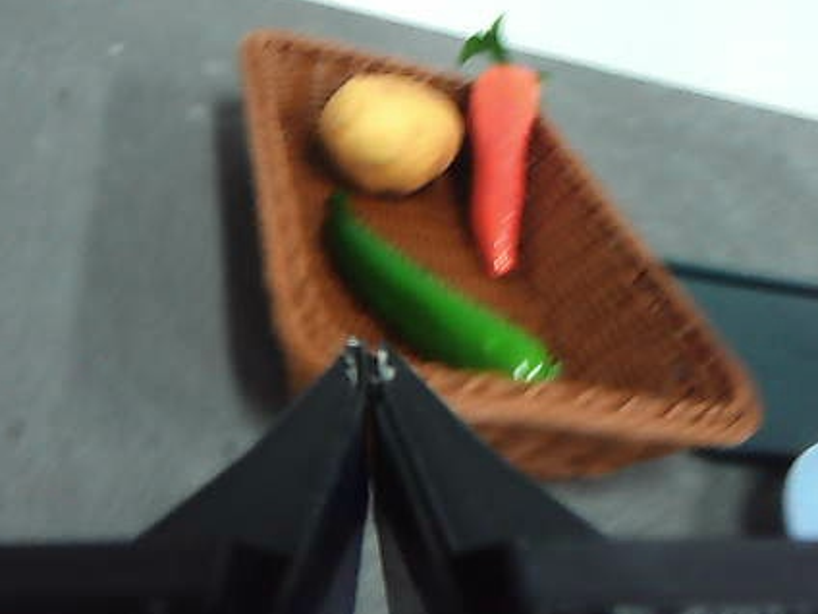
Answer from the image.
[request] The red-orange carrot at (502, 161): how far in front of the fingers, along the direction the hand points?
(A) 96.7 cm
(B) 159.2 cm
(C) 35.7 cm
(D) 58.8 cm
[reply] (C) 35.7 cm
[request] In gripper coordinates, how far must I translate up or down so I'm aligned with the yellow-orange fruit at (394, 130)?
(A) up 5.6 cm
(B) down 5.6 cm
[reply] (B) down 5.6 cm
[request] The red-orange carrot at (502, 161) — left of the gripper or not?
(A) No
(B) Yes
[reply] (A) No
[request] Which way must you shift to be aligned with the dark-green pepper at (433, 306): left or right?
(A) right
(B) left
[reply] (A) right
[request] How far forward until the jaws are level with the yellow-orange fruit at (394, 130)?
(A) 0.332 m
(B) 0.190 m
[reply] (A) 0.332 m
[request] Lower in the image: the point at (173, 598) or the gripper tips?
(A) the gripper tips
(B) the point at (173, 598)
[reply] (B) the point at (173, 598)
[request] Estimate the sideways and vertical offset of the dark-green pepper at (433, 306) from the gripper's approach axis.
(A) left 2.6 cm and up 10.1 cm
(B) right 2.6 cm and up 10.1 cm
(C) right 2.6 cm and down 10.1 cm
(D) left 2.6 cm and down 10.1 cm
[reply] (C) right 2.6 cm and down 10.1 cm
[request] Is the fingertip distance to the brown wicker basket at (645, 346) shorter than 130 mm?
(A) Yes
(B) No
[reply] (B) No
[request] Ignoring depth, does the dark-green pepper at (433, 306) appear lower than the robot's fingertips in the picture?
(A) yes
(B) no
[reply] (B) no
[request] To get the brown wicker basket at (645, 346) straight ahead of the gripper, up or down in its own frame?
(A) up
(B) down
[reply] (B) down
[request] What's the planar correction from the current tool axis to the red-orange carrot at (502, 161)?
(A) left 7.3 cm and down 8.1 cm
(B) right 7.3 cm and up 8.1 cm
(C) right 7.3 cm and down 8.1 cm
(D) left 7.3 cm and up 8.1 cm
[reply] (C) right 7.3 cm and down 8.1 cm
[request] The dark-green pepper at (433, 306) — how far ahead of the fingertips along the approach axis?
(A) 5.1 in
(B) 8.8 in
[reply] (B) 8.8 in
